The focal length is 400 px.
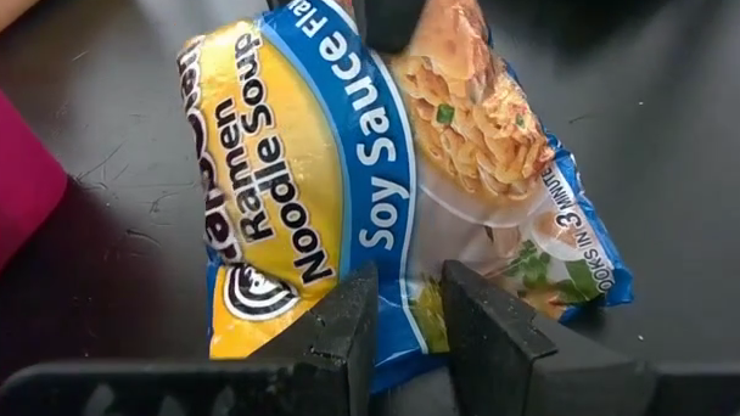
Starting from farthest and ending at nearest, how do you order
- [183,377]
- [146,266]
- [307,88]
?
[146,266] > [307,88] > [183,377]

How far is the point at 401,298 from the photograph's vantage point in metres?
0.098

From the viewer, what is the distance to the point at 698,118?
0.448ft

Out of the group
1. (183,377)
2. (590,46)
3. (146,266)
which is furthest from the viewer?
(590,46)

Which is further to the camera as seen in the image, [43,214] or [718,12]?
[718,12]

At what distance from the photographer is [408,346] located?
0.095 metres

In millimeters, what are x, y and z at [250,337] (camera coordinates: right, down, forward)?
(-27, 29, 87)

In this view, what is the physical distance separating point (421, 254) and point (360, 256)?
0.61 inches

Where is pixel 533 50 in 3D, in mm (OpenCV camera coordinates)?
(72, -69, 172)

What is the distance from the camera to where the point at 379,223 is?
0.095m

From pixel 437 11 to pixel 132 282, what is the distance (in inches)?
4.83

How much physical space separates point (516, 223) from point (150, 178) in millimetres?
137

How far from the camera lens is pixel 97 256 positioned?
13.6cm

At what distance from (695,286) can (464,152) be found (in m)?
0.073

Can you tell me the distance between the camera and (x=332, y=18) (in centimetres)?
9.5

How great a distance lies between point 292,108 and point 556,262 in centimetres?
7.5

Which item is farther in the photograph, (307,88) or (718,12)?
(718,12)

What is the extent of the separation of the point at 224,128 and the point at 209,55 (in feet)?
0.070

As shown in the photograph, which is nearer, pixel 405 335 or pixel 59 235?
pixel 405 335

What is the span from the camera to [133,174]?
15.8 centimetres

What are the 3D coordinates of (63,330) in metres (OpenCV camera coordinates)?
(-0.094, 0.038, 0.121)

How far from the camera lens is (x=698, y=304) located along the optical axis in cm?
10.0

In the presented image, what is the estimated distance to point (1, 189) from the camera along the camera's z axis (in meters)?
0.133
